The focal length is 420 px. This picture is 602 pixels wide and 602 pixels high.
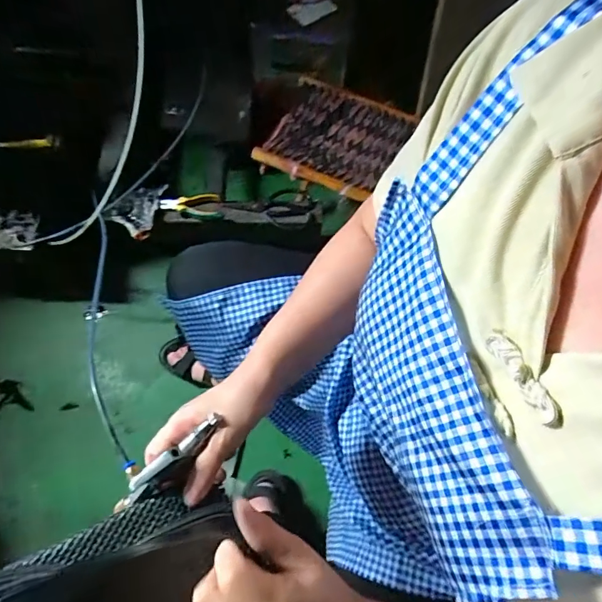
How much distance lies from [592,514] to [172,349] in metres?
0.977

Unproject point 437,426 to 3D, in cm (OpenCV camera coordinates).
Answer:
(8.4, 7.8, 26.1)

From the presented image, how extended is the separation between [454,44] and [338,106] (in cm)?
30.0

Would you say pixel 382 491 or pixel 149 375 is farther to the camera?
pixel 149 375

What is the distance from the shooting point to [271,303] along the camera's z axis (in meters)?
0.562

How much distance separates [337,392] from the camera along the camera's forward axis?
54.8 cm

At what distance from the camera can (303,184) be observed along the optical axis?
39.79 inches

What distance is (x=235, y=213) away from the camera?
0.992 metres

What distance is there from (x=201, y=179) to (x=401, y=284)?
1.097m

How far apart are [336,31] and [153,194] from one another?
60.5cm

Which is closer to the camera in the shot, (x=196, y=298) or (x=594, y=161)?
(x=594, y=161)

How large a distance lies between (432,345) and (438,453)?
0.068 metres

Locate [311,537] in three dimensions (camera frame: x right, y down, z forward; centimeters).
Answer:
(2.2, 49.6, 88.5)

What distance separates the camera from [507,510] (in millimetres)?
222

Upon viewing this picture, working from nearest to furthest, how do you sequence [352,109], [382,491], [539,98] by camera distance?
1. [539,98]
2. [382,491]
3. [352,109]

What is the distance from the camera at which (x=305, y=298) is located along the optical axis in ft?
1.419

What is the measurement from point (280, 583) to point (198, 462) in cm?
12.7

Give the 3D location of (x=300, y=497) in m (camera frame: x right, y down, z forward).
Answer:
(-0.001, 0.476, 1.018)

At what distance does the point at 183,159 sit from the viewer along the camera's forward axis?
1.196m

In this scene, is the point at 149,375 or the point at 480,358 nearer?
the point at 480,358

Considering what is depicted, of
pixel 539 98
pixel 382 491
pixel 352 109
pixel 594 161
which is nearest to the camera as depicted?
pixel 594 161

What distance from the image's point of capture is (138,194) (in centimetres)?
98.3

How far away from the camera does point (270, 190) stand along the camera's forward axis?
1.368 meters
